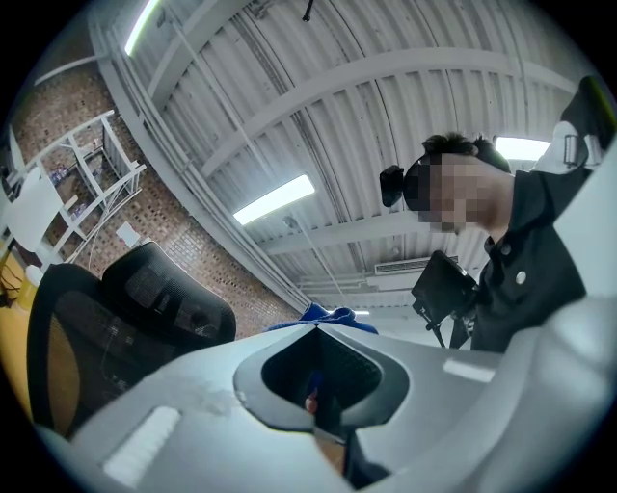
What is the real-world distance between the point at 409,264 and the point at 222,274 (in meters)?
3.127

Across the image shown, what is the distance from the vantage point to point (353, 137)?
1.290 meters

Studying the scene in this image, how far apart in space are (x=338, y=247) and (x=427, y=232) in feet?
4.723

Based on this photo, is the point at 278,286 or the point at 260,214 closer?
the point at 260,214

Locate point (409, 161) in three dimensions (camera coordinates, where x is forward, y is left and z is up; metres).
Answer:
(1.284, -1.068, 0.963)

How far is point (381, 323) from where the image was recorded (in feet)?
11.041

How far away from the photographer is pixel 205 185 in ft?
5.627

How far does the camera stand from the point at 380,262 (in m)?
2.504

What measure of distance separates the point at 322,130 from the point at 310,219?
124.4 centimetres

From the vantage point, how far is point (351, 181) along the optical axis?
1.659 metres

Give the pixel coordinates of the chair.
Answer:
(135, 309)

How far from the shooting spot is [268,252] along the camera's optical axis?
2715mm

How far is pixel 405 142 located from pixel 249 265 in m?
3.097

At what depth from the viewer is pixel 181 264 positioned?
1.703m

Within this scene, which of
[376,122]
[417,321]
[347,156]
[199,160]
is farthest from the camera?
[417,321]

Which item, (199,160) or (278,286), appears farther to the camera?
(278,286)

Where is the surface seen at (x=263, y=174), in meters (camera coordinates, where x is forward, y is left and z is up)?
(1.844, 0.672, 1.031)

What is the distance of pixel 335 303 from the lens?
398.0cm
